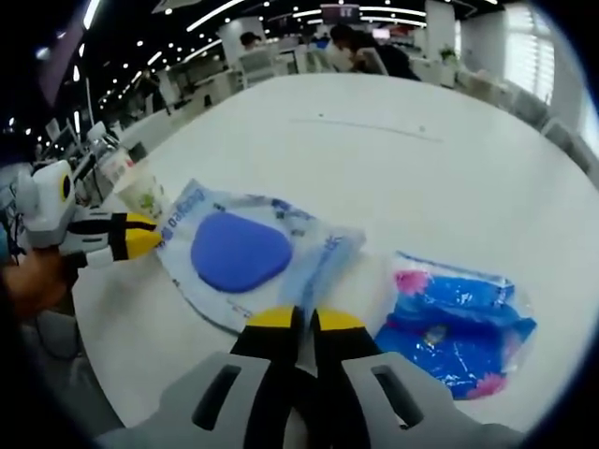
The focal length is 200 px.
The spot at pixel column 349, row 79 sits 24.1 inches from the camera.
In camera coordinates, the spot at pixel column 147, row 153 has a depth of 53.4 inches.
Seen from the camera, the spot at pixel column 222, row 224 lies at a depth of 7.6 inches.
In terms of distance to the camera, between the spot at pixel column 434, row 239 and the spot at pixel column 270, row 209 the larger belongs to the spot at pixel column 270, row 209.
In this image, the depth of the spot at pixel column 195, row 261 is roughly 6.5 inches.
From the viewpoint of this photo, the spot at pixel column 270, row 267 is 6.0 inches away.
